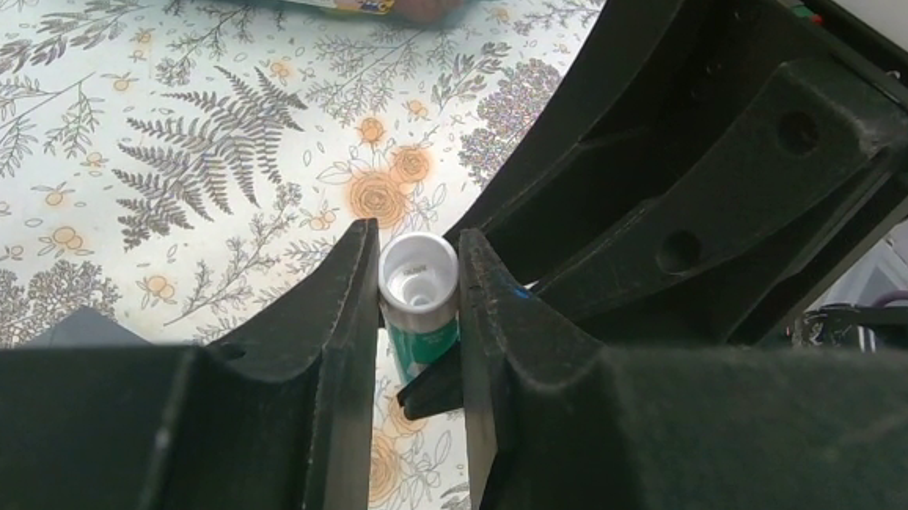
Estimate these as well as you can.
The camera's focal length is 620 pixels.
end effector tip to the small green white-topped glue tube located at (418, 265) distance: 0.6 inches
